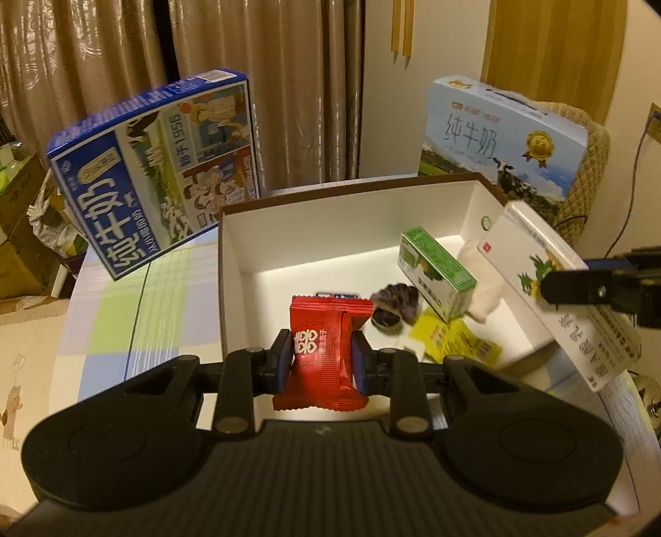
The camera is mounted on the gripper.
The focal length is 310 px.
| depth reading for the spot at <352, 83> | 115.9 centimeters |
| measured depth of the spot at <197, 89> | 32.2 centimeters |
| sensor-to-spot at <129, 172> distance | 32.3 centimeters |
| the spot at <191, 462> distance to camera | 4.6 centimeters |
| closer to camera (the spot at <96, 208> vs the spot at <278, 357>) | the spot at <278, 357> |
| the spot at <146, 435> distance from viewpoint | 5.0 centimeters |
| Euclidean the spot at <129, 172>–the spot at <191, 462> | 38.5 centimeters |
